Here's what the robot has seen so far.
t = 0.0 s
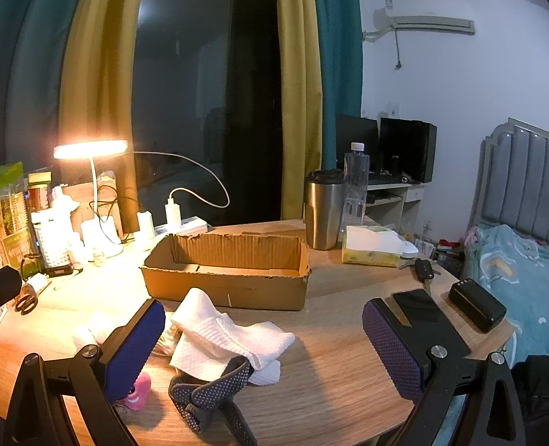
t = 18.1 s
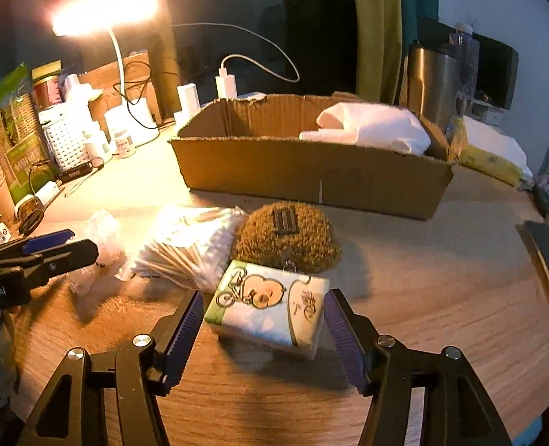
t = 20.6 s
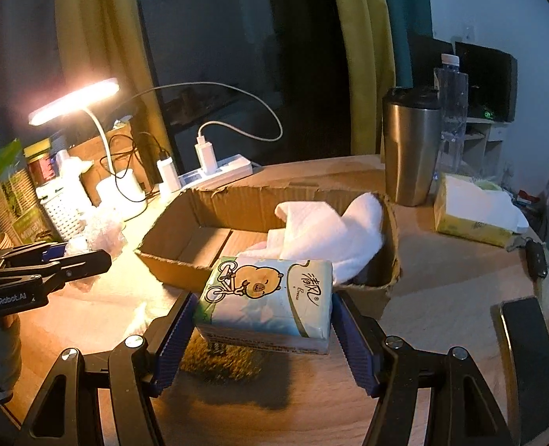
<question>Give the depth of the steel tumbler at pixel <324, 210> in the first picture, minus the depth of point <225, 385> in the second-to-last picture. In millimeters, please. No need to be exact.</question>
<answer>380 mm</answer>
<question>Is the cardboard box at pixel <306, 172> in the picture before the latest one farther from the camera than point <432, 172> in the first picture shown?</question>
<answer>No</answer>
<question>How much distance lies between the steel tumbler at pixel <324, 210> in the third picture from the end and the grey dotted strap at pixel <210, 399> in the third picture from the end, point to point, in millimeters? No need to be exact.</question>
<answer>407 mm</answer>
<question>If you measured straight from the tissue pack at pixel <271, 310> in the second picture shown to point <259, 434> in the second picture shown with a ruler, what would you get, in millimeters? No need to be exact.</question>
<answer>73 mm</answer>
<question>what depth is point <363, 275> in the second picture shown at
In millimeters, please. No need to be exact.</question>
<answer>165 mm</answer>
